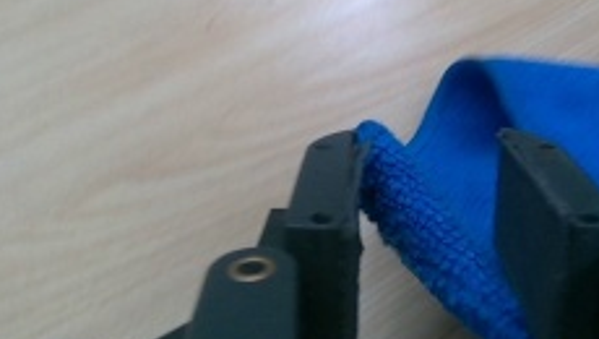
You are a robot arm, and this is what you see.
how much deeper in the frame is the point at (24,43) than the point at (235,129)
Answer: 4.2 cm
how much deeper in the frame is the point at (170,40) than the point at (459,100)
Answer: 5.0 cm
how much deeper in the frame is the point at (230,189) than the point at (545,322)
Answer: 10.9 cm
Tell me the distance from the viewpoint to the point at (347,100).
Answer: 20.1 cm
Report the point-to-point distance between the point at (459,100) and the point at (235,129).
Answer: 7.7 cm
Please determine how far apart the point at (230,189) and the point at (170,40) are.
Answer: 8.0 cm
